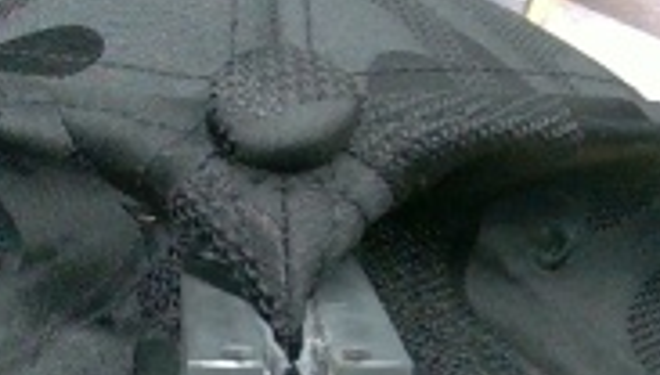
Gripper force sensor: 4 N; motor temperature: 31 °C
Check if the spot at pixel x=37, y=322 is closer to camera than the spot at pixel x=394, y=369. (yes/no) No.
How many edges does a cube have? Twelve
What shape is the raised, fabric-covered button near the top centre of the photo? Round, like a dome
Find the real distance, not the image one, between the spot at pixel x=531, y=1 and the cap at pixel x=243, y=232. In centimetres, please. Approx. 158.3 centimeters.
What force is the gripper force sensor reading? The gripper force sensor is reading 4 N.
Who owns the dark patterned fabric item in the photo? The photo can't tell us who owns it.
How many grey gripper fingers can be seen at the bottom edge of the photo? Two
